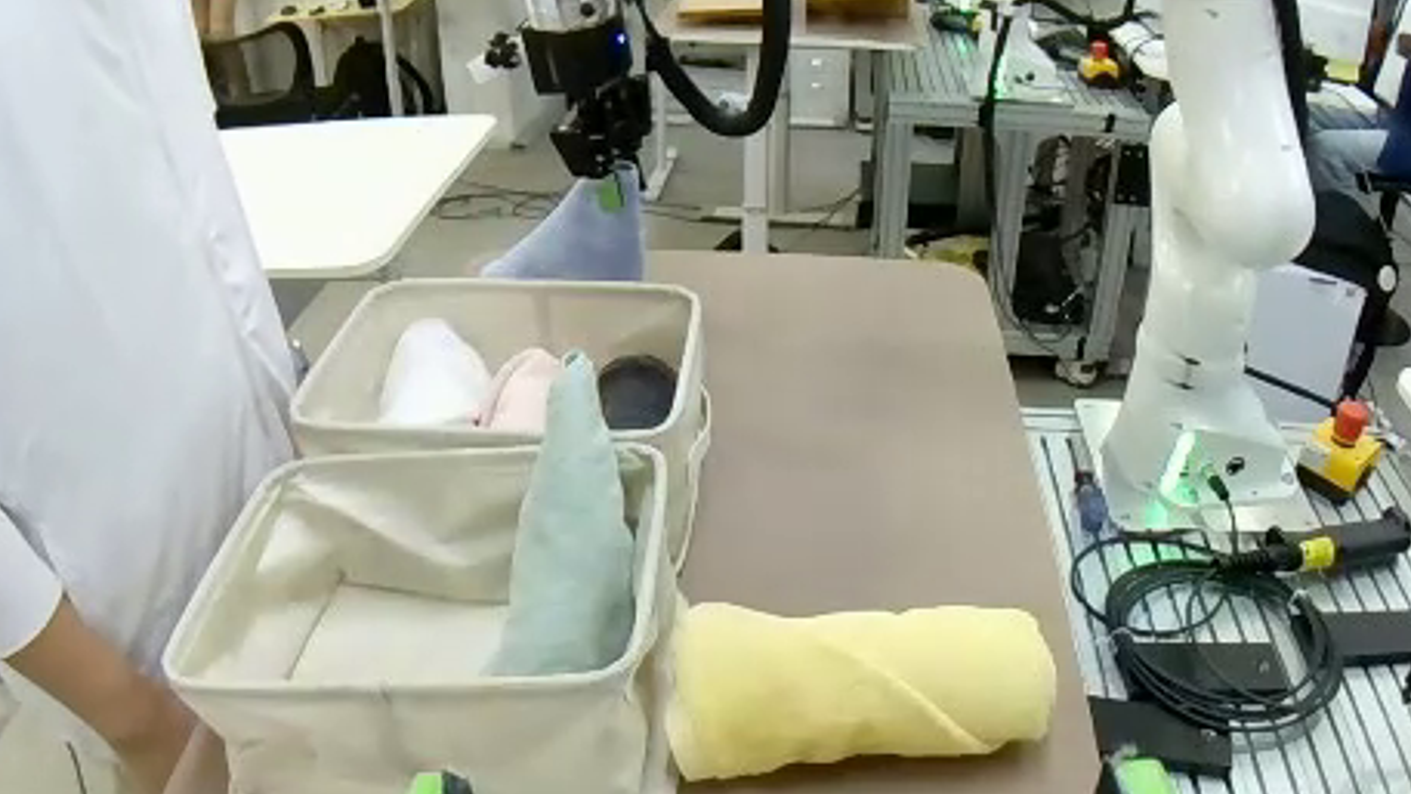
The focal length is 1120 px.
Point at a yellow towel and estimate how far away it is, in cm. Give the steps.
Pixel: (943, 681)
Edge pixels: (680, 693), (1054, 693)
Size in the image = 1054 − 680 = 374 px
Physical size ≈ 22.1 cm
Depth = focal length × physical size ÷ size in the image = 1120 × 22.1 ÷ 374 = 66.2 cm
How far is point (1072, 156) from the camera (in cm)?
275.0
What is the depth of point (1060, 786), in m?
0.66
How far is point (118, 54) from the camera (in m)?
0.65
